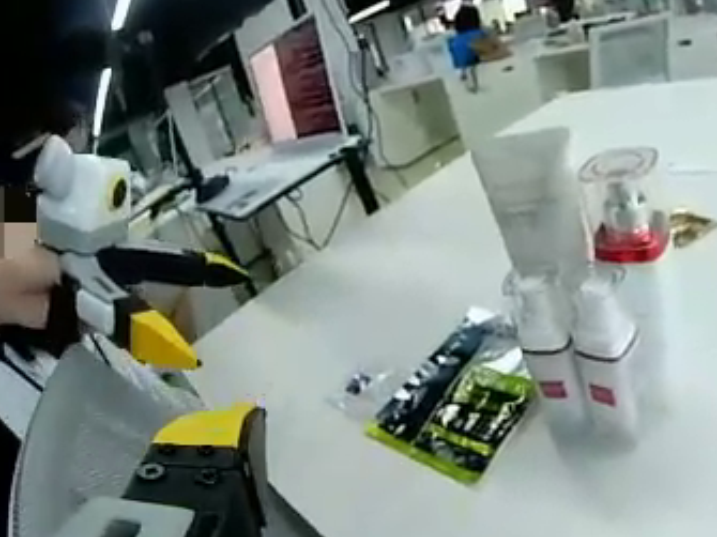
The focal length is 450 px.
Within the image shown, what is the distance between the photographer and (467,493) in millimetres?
259

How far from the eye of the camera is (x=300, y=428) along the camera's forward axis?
388 millimetres

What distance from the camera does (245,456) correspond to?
0.097 meters

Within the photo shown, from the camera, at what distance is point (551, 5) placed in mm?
4116

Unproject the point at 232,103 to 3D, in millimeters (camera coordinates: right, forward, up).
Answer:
(-1519, 4754, 1758)

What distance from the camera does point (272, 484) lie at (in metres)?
0.339

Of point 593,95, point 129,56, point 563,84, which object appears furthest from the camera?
point 563,84

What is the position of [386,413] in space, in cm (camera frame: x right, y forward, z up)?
(1.7, 35.6, -11.8)

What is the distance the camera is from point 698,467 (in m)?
0.185

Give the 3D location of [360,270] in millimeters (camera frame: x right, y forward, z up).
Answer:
(3, 628, -3)

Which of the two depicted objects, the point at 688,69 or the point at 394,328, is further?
the point at 688,69

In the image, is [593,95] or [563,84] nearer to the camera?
[593,95]

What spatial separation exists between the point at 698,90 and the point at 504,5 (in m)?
4.886

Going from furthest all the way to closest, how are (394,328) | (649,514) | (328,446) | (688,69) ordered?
1. (688,69)
2. (394,328)
3. (328,446)
4. (649,514)

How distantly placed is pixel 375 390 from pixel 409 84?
3.381 meters

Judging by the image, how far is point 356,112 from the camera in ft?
2.664

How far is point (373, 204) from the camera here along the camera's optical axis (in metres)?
1.017

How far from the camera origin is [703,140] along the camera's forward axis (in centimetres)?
51.8

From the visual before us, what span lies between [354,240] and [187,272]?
408 millimetres

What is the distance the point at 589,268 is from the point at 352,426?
0.789 feet

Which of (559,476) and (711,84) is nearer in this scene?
(559,476)

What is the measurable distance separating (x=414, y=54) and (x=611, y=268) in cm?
371.1

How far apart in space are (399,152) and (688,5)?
2.802m
